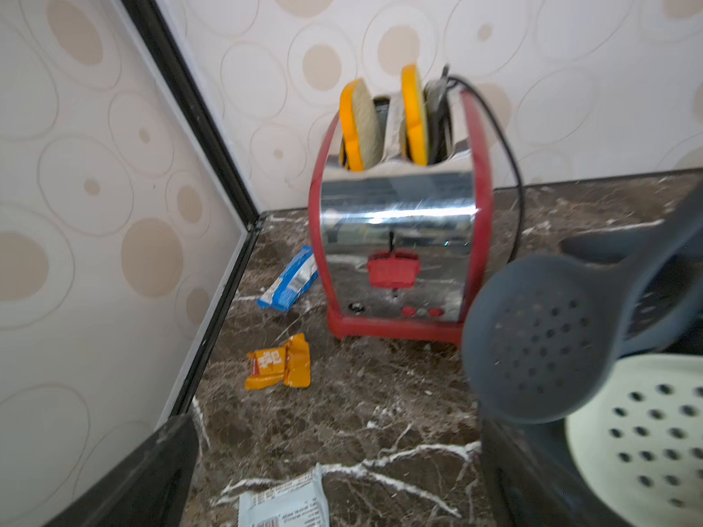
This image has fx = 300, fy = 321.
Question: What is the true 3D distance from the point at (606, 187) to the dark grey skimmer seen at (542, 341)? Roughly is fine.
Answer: About 43 cm.

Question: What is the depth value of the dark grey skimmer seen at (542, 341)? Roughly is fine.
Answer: It's about 18 cm away.

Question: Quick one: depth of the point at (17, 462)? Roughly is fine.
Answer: 25 cm from the camera.

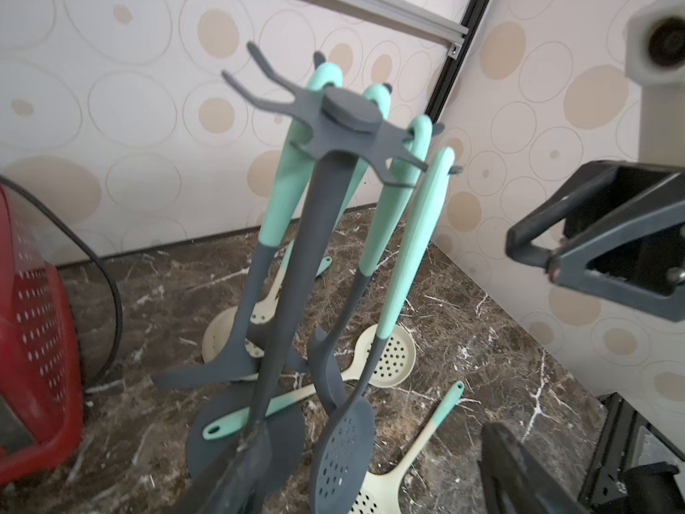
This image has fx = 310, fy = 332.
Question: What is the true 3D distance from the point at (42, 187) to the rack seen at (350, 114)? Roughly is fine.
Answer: About 54 cm.

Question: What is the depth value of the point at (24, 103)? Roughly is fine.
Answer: It's about 41 cm away.

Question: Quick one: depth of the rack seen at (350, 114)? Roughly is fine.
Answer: 13 cm from the camera.

